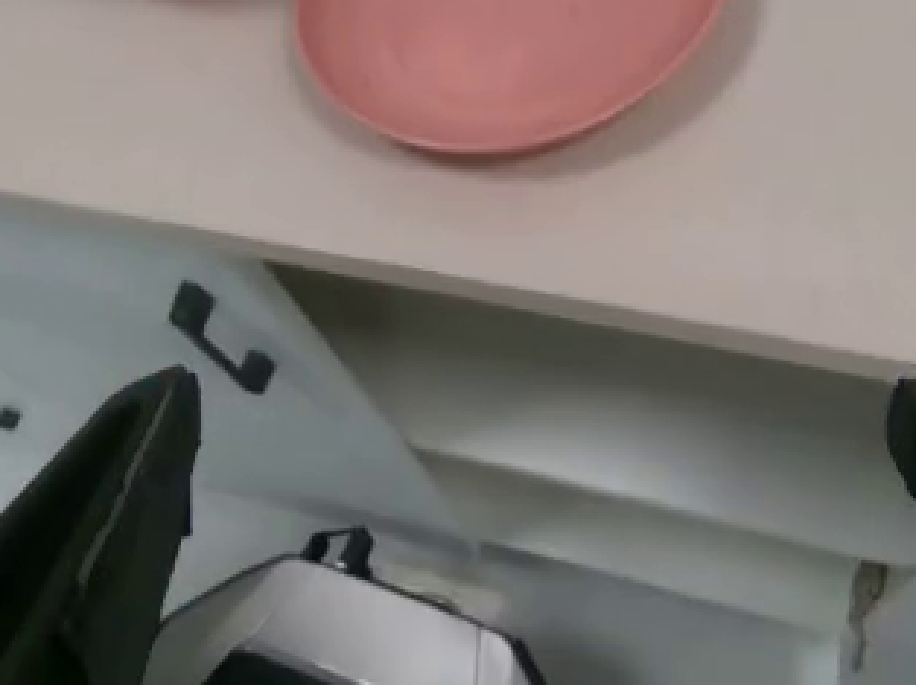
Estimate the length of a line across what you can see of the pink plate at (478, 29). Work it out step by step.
True span ≈ 16.3 cm
Opposite edges: (299, 29), (707, 29)
Span in pixels = 707 − 299 = 408 px
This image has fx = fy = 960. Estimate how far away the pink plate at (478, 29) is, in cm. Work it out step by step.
Distance from the camera = focal length × true span ÷ span in pixels = 960 × 16.3 ÷ 408 = 38.4 cm
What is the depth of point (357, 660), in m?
1.034
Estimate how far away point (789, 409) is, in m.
0.700
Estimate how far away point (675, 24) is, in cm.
37.3
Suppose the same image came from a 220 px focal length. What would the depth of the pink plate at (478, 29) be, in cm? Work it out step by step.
Distance from the camera = focal length × true span ÷ span in pixels = 220 × 16.3 ÷ 408 = 8.8 cm
